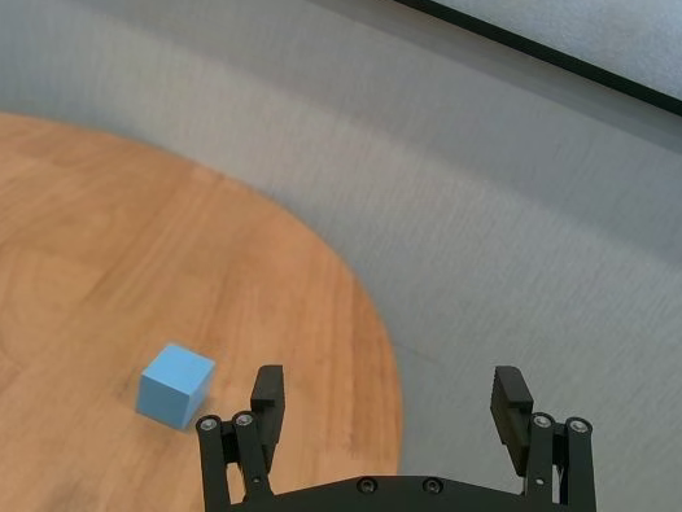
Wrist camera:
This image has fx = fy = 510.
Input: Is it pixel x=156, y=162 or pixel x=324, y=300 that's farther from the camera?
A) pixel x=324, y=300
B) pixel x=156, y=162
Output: B
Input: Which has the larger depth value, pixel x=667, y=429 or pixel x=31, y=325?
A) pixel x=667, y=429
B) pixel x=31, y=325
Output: A
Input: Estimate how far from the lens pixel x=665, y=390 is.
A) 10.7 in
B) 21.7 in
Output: B
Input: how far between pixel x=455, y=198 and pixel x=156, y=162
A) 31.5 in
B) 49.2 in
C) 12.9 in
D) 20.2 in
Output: C
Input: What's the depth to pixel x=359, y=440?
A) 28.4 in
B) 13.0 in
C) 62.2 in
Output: B
